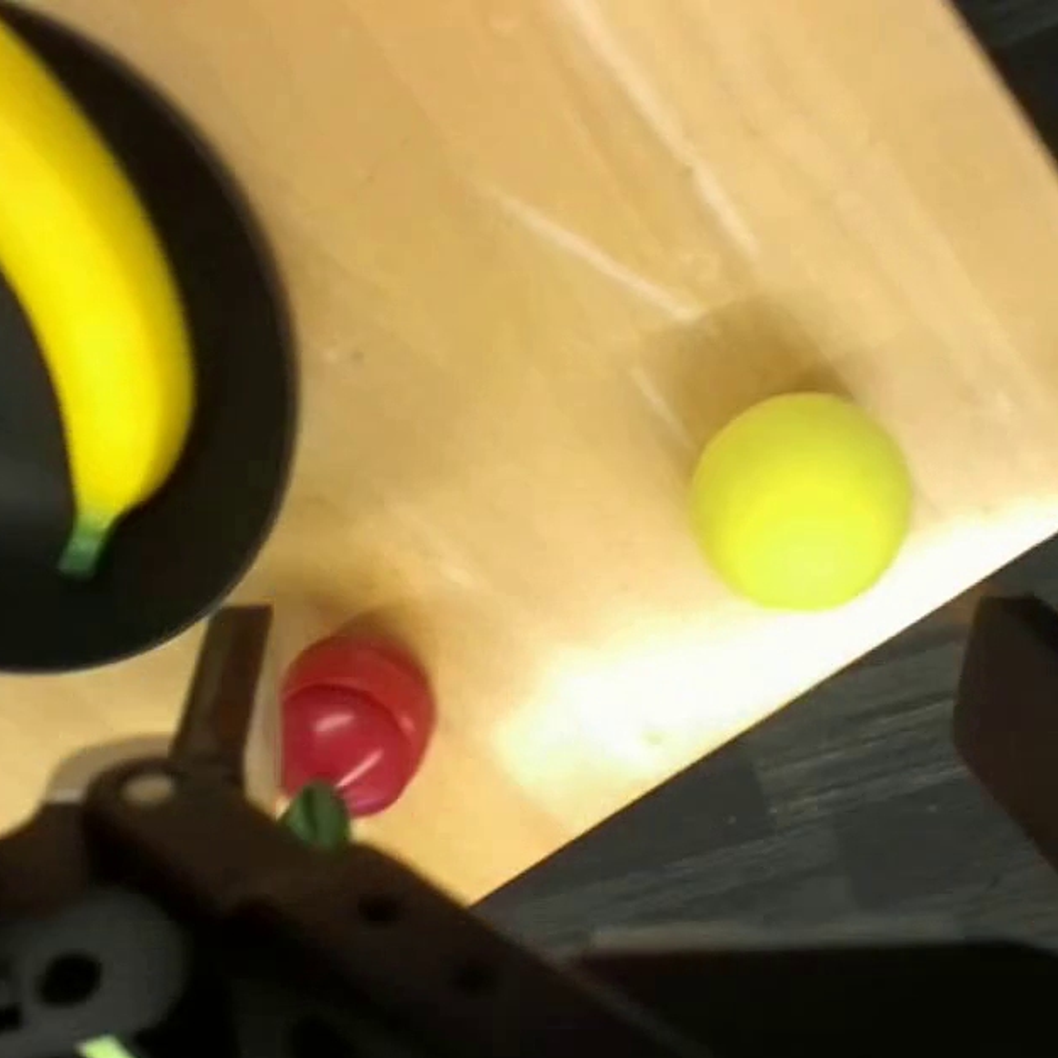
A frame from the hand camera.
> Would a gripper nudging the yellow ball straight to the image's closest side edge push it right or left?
Right.
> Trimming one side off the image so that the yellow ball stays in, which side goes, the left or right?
Left.
